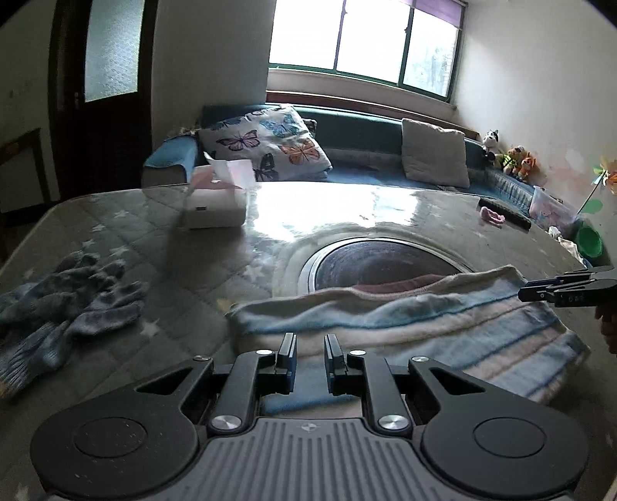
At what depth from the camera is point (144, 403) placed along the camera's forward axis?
5.9cm

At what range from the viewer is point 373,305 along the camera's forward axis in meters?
0.29

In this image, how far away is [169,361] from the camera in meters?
0.21

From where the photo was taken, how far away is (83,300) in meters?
0.22

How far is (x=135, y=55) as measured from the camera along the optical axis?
55.96 inches

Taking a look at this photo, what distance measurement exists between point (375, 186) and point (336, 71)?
2.41 metres

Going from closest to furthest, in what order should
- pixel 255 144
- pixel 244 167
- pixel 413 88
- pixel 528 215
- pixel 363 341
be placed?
1. pixel 363 341
2. pixel 244 167
3. pixel 255 144
4. pixel 528 215
5. pixel 413 88

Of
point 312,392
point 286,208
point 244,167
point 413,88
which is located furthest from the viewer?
point 413,88

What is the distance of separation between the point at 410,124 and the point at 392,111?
570 millimetres

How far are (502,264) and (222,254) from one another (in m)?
0.45

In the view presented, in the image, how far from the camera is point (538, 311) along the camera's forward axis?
30.4 centimetres

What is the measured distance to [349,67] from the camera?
2.28m

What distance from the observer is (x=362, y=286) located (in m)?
0.32

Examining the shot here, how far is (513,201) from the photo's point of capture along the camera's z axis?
6.104 feet

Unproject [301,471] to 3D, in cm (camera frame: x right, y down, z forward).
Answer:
(-0.2, 3.9, 4.4)

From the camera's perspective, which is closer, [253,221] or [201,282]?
[201,282]

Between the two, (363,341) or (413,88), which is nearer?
(363,341)

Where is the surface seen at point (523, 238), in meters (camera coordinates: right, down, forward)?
(0.506, -0.073, 0.534)

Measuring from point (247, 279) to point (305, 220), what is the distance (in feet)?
0.55

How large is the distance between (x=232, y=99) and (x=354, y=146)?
914 mm

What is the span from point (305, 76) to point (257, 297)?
2555mm

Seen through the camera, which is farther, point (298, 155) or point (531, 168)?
point (531, 168)

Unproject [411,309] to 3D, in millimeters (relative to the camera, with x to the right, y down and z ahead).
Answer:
(106, 42, 283)
